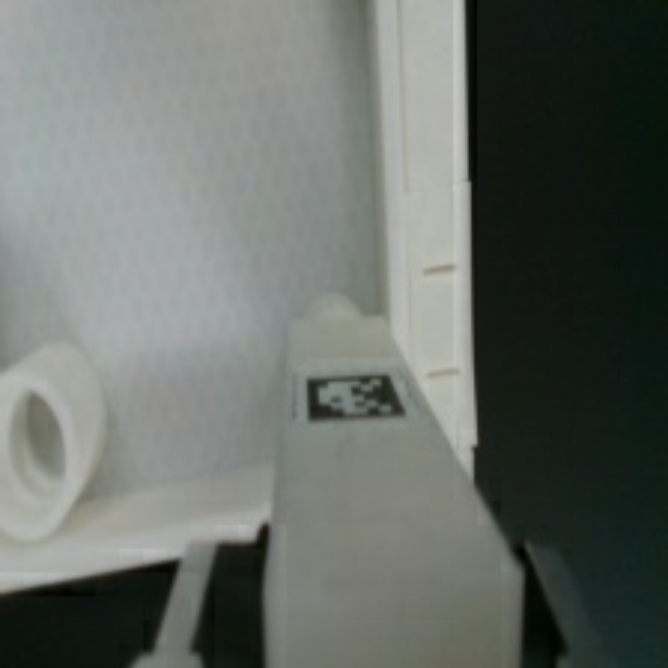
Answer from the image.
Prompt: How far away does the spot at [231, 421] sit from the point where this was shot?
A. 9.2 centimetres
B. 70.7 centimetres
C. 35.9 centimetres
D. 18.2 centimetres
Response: D

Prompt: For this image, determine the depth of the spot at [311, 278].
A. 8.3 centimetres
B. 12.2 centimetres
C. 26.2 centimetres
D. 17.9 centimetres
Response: D

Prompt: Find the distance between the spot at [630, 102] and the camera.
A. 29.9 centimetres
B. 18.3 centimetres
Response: B

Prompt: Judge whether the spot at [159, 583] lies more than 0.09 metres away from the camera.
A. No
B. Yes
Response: B

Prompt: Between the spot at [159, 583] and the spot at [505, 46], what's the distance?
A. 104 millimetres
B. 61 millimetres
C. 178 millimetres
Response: C

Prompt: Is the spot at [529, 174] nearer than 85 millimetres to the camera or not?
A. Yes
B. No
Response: B

